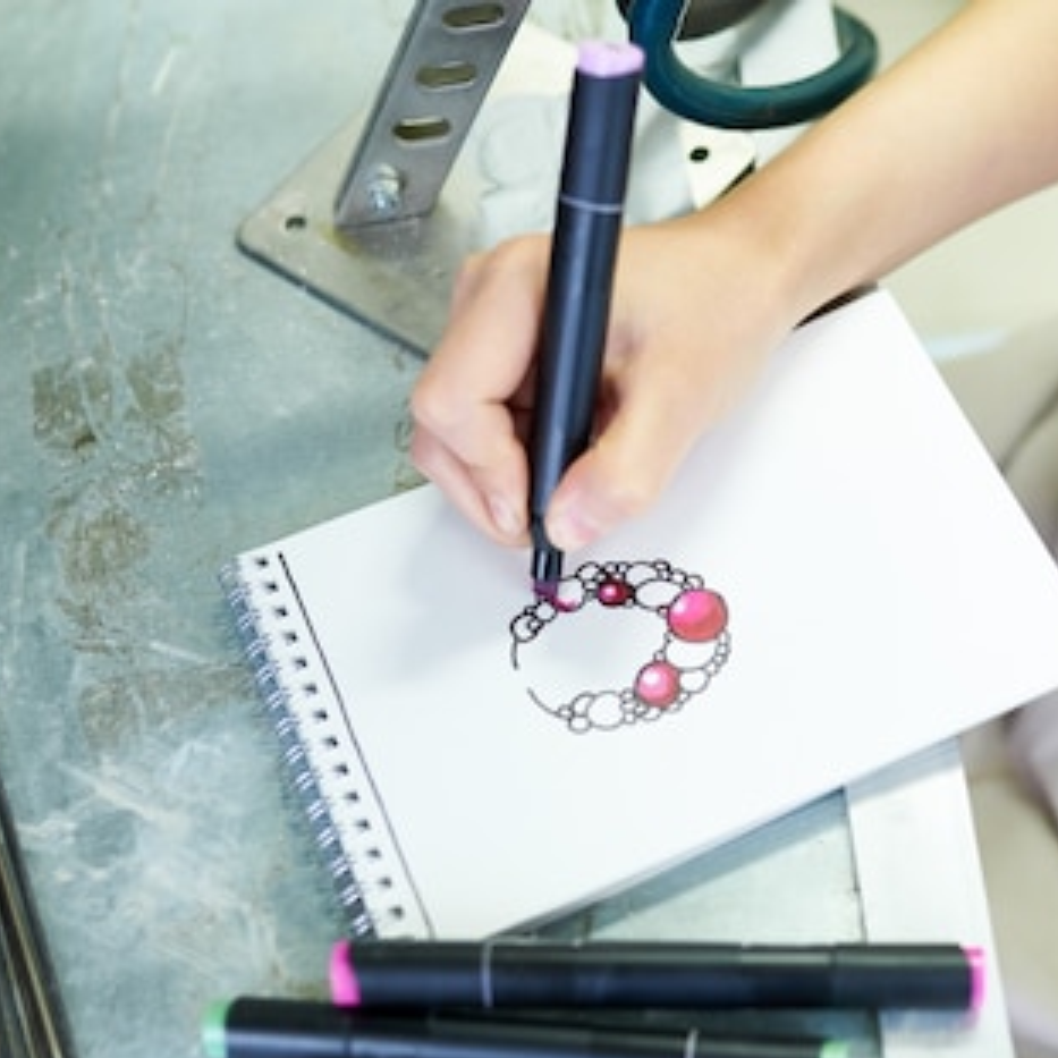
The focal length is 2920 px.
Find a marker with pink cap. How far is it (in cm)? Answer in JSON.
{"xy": [654, 974], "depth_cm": 68.3}
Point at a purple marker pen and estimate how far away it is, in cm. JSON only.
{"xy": [576, 280], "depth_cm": 69.0}
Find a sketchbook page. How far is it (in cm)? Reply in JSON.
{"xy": [658, 648], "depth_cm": 73.9}
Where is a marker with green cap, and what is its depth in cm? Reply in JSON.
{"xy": [529, 1052], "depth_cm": 67.8}
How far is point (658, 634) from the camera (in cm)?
74.1
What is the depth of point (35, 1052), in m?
0.699
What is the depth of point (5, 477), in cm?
77.7
